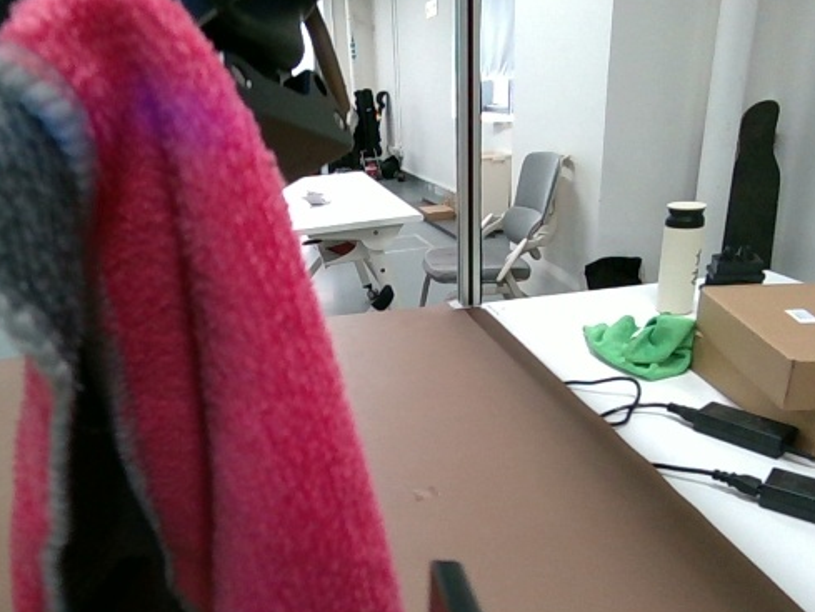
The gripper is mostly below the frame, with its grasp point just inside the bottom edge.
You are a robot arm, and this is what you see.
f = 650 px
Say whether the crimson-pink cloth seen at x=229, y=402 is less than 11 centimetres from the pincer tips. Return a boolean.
True
